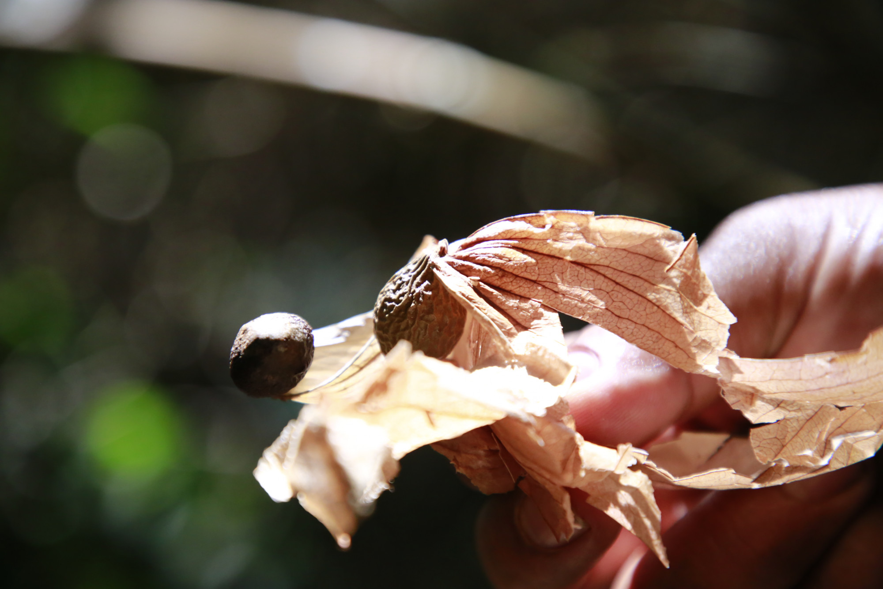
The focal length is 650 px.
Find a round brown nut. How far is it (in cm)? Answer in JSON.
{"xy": [418, 311], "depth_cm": 10.3}
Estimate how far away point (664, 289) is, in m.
0.095
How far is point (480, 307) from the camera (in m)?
0.096
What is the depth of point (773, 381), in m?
0.093
